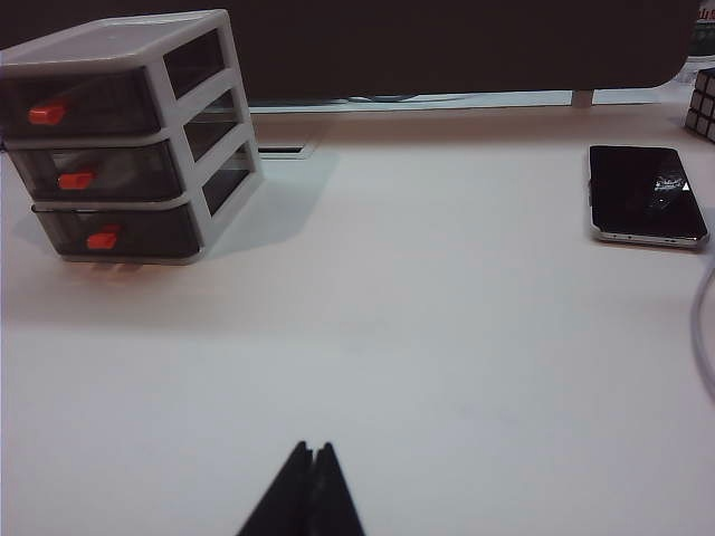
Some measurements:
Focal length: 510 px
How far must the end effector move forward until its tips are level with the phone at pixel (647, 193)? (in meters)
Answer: 0.327 meters
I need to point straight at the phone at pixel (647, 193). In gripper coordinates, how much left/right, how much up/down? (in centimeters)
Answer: 23.2 centimeters right and 8.5 centimeters down
